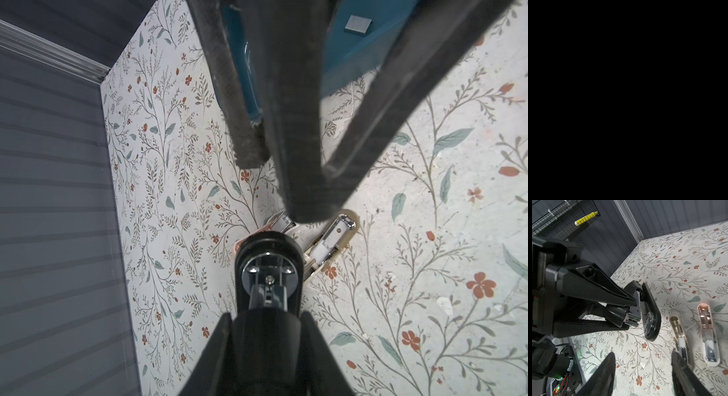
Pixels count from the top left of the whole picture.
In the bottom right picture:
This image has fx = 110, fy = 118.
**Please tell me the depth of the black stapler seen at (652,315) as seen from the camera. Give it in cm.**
About 13.9 cm.

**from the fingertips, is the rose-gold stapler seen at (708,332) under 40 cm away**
yes

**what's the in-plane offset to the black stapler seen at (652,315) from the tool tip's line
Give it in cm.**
About 1.2 cm right and 0.4 cm up.

